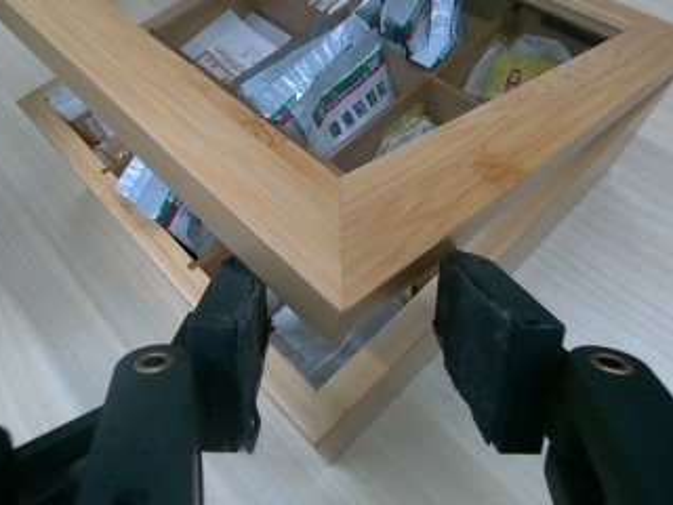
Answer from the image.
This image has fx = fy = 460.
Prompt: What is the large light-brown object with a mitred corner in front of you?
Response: It's a wooden box with its framed lid raised.

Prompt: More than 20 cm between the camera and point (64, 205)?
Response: Yep

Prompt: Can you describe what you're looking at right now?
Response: I see a wooden box with a raised, framed clear lid and small packets sorted into its compartments, with my two black gripper fingers near its corner.

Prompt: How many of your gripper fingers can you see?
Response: I can see two gripper fingers.

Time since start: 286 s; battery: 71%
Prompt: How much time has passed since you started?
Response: 286 seconds.

